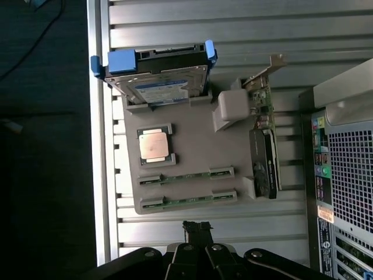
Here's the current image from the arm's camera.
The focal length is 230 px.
1. Which of the two, the hard drive at (x=154, y=82) or the processor at (x=156, y=145), is further from the camera? Answer in JSON.
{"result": "processor"}
2. What depth would a depth sensor at the camera report for the ram at (x=187, y=200)? (in m) Answer in JSON.
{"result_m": 0.350}
3. how far away is the slatted table at (x=233, y=29) from the camera in this shot
(in m) Answer in JSON.
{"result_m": 0.376}
4. Please tell me whether the gray holder at (x=192, y=125) or the expansion card at (x=265, y=152) is farther from the camera. Answer in JSON.
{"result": "gray holder"}
5. does point (x=254, y=219) exceed 0.53 m in distance from the camera
Answer in JSON.
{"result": false}
